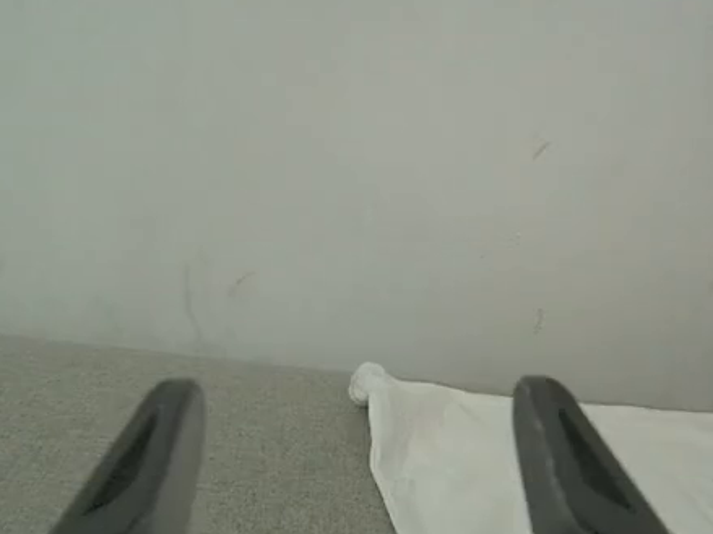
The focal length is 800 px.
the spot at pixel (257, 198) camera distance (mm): 558
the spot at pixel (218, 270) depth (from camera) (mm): 581
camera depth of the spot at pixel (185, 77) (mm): 524
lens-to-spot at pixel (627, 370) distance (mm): 611
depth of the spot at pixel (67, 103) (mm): 533
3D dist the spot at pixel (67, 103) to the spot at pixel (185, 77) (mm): 81
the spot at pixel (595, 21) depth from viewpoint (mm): 505
